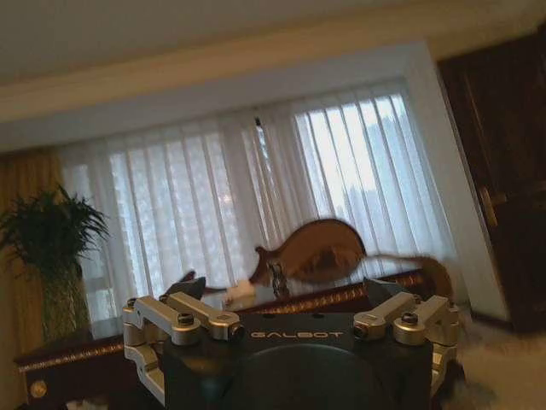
Question: How far off is the spot at pixel column 87, row 25 from whoever took this picture? Use centimeters. Don't use digits.
Answer: one hundred ninety-two centimetres

Question: distance camera the spot at pixel column 409, row 224
Use centimeters. Don't use digits.
Answer: three hundred nineteen centimetres

Question: How far away does the spot at pixel column 55, row 266 sit from the point where this was shot? Use centimeters. Don't use digits.
Answer: two hundred thirty-six centimetres

Question: need distance the spot at pixel column 38, row 332 to the spot at pixel column 310, row 14
Use centimeters. Don't use digits.
Answer: three hundred thirty-three centimetres

Question: Can you tell how far the spot at pixel column 310, row 14 is from the camera? Use centimeters. Don't use digits.
Answer: two hundred twenty-six centimetres

